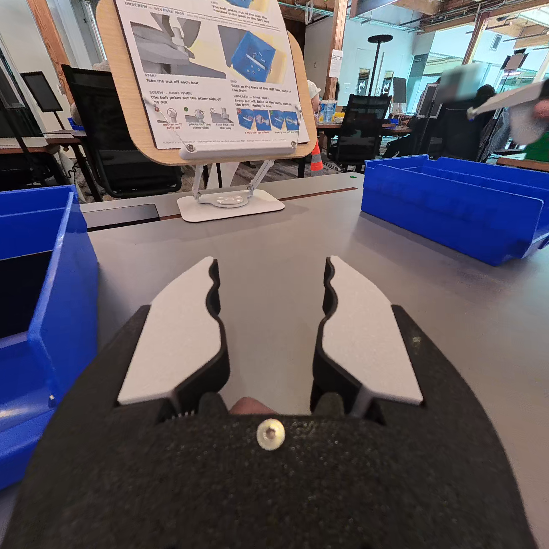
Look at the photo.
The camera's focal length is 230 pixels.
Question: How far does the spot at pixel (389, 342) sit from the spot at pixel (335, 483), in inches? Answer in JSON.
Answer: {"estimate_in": 1.8}

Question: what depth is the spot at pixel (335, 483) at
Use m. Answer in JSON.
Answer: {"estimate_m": 0.042}

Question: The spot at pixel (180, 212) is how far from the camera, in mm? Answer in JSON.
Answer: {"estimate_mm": 484}

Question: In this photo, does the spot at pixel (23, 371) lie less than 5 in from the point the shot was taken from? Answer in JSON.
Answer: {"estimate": false}

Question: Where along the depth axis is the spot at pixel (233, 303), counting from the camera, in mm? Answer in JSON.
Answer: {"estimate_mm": 267}

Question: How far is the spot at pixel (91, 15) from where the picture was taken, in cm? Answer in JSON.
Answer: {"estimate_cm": 409.6}

